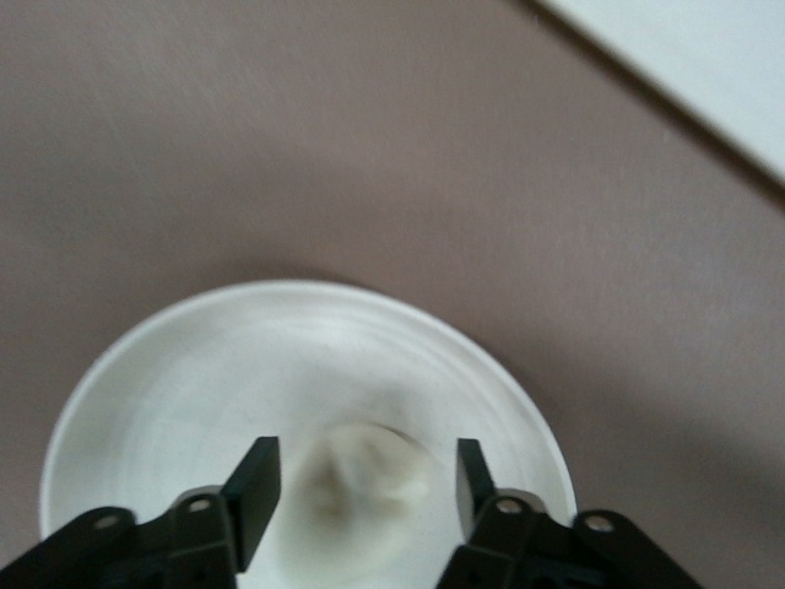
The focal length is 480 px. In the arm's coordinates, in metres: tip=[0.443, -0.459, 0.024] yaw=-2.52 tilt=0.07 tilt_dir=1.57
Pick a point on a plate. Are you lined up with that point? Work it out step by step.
Plate: at (185, 369)
Going straight down, the gripper lands at: (373, 445)
Error right in the picture ≈ -0.070 m
Error up in the picture ≈ 0.035 m
Picture right, in the arm's axes = (cos(yaw), sin(yaw)) = (cos(-2.52), sin(-2.52)) = (-0.813, -0.582)
Picture up, in the arm's axes = (-sin(yaw), cos(yaw)) = (0.582, -0.813)
Move = error right × picture right + error up × picture up = -0.070 × (-0.813, -0.582) + 0.035 × (0.582, -0.813) = (0.077, 0.012) m
Target = tip + move = (0.443, -0.459) + (0.077, 0.012) = (0.520, -0.447) m
Distance to move = √(0.077² + 0.012²) = 0.078 m
Lined up (within 0.02 m)? 0.078 ≥ 0.02, so no
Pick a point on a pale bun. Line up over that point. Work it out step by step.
Pale bun: at (362, 471)
Going straight down, the gripper lands at: (373, 445)
Error right in the picture ≈ -0.005 m
Error up in the picture ≈ -0.012 m
Picture right, in the arm's axes = (cos(yaw), sin(yaw)) = (cos(-2.52), sin(-2.52)) = (-0.813, -0.582)
Picture up, in the arm's axes = (-sin(yaw), cos(yaw)) = (0.582, -0.813)
Move = error right × picture right + error up × picture up = -0.005 × (-0.813, -0.582) + (-0.012) × (0.582, -0.813) = (-0.003, 0.013) m
Target = tip + move = (0.443, -0.459) + (-0.003, 0.013) = (0.440, -0.446) m
Distance to move = √((-0.003)² + 0.013²) = 0.013 m
Lined up before moving (within 0.02 m)? 0.013 < 0.02, so yes
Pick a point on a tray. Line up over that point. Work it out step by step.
Tray: at (699, 63)
Going straight down, the gripper lands at: (373, 445)
Error right in the picture ≈ 0.117 m
Error up in the picture ≈ 0.139 m
Picture right, in the arm's axes = (cos(yaw), sin(yaw)) = (cos(-2.52), sin(-2.52)) = (-0.813, -0.582)
Picture up, in the arm's axes = (-sin(yaw), cos(yaw)) = (0.582, -0.813)
Move = error right × picture right + error up × picture up = 0.117 × (-0.813, -0.582) + 0.139 × (0.582, -0.813) = (-0.014, -0.181) m
Target = tip + move = (0.443, -0.459) + (-0.014, -0.181) = (0.429, -0.640) m
Distance to move = √((-0.014)² + (-0.181)²) = 0.182 m
Lined up before moving (within 0.02 m)? 0.182 ≥ 0.02, so no
